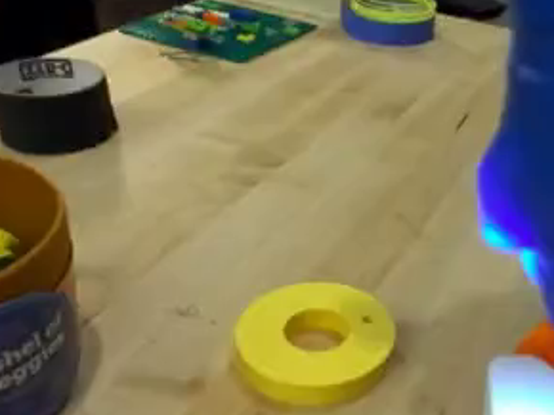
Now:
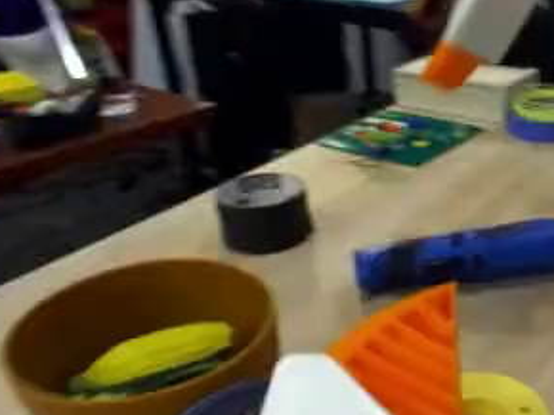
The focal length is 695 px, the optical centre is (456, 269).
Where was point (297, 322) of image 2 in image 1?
[98, 231]
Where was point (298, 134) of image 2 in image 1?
[100, 29]
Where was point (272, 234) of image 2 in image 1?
[62, 130]
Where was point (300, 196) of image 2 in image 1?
[99, 86]
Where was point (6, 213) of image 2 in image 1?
out of view
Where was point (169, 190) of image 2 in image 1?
out of view
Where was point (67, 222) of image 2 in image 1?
out of view
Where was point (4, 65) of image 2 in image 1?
out of view
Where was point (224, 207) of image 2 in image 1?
out of view
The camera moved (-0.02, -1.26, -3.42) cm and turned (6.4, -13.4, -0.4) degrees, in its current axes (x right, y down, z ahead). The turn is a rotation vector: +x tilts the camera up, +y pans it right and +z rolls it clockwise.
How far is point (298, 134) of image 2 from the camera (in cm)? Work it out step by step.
In image 1: (100, 29)
Lens distortion: small
Without the rotation = (100, 29) rotated by (-6.4, 13.4, 0.4) degrees = (295, 127)
Parallax in y = 127 - 134 = -7 px, too small to triangulate
Depth by eye ≈ 232.7 cm
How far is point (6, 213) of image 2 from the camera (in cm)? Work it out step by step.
In image 1: out of view, so can't triangulate
Depth by eye ≈ 287.5 cm
